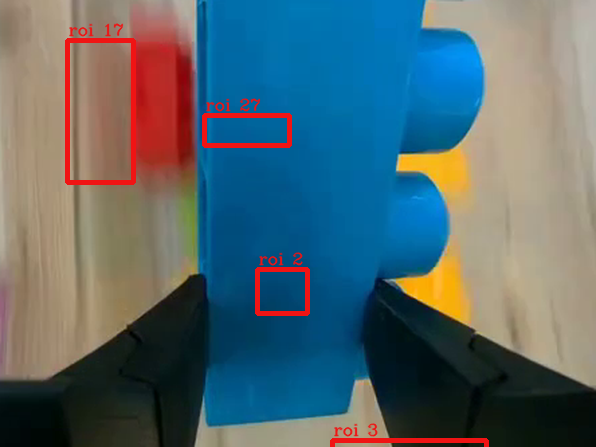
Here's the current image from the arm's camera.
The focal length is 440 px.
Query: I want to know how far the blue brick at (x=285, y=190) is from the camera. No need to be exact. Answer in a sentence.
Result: Seen from the camera, the blue brick at (x=285, y=190) lies at a depth of 9 cm.
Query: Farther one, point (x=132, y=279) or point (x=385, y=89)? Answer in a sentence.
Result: Between point (x=132, y=279) and point (x=385, y=89), the one lying at greater depth is point (x=132, y=279).
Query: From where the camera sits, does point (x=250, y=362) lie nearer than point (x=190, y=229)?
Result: yes
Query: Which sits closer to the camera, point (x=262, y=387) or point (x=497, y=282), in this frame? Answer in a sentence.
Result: Measured from the camera, the closer of point (x=262, y=387) and point (x=497, y=282) is point (x=262, y=387).
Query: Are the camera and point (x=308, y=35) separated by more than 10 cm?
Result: no
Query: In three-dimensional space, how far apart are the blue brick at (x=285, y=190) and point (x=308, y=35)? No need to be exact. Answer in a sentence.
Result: A straight line from the blue brick at (x=285, y=190) to point (x=308, y=35) would be 3 cm long.
